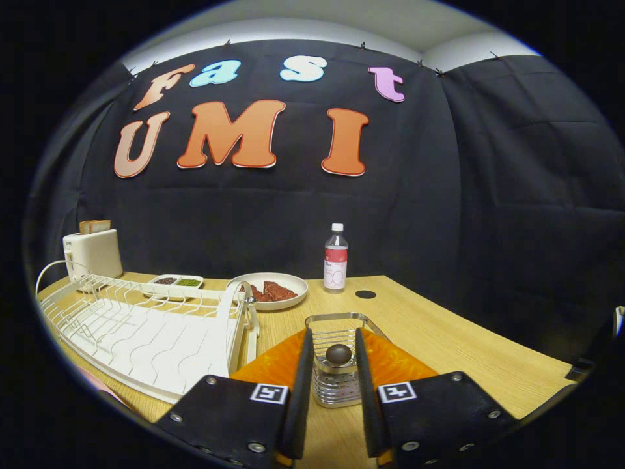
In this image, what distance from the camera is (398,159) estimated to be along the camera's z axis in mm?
687

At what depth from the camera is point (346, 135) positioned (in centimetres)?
65.1

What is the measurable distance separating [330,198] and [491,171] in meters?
0.65

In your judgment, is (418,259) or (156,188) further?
(418,259)

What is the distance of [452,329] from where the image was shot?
0.936ft

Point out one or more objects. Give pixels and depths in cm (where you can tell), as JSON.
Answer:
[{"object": "toaster", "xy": [92, 254]}, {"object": "white dish rack", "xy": [137, 332]}, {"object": "small metal basket", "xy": [336, 384]}, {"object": "orange plate", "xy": [394, 365], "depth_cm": 8.4}, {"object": "worktop", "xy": [463, 339], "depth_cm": 24.8}, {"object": "bottle", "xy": [336, 258], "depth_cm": 49.3}]

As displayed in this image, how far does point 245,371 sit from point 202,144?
728mm

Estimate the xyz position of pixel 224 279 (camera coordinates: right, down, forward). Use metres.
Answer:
(-0.278, 0.157, 0.619)

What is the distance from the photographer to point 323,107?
0.63 m

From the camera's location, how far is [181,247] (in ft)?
1.94

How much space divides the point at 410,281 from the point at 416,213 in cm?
28.6

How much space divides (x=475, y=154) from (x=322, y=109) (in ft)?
2.09

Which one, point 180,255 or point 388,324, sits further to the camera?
point 180,255

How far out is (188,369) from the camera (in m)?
0.18

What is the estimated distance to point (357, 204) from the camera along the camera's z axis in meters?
0.67

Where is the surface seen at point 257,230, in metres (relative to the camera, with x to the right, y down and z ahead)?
(-0.166, -0.015, 0.627)

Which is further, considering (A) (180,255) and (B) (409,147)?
(B) (409,147)

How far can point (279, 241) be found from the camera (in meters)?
0.64
